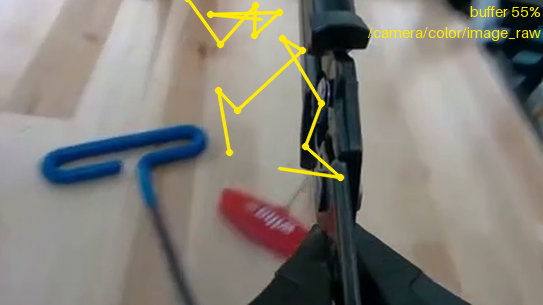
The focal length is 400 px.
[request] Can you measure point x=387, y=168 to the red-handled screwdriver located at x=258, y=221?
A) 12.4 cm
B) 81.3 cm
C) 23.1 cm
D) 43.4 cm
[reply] A) 12.4 cm
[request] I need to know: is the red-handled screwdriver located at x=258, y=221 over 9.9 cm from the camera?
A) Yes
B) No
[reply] A) Yes
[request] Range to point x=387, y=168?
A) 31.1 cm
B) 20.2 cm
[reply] A) 31.1 cm
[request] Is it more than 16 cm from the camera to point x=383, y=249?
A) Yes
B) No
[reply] B) No
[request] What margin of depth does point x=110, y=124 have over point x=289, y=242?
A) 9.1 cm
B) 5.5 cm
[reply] B) 5.5 cm
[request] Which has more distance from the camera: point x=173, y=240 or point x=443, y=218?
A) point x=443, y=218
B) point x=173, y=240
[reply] A) point x=443, y=218
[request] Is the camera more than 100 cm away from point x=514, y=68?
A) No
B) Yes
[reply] A) No
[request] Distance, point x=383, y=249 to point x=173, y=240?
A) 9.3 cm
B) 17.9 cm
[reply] B) 17.9 cm
